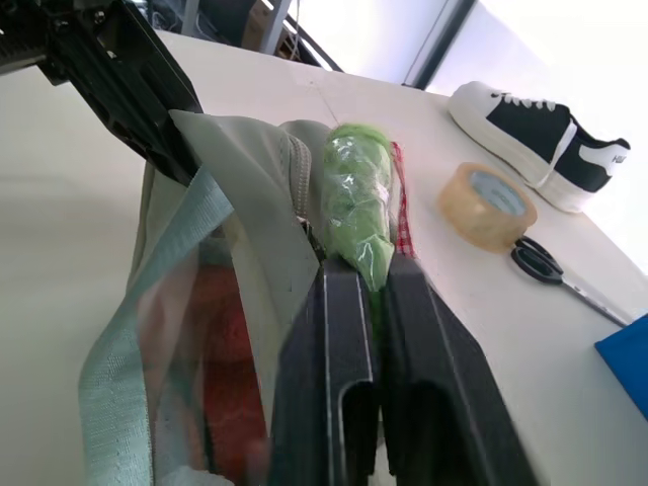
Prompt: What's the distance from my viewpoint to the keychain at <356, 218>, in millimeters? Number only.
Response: 84

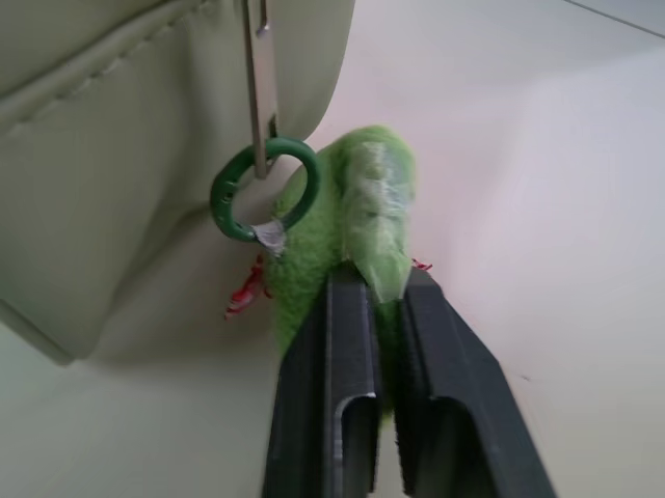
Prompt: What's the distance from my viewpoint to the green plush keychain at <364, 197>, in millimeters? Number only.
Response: 85

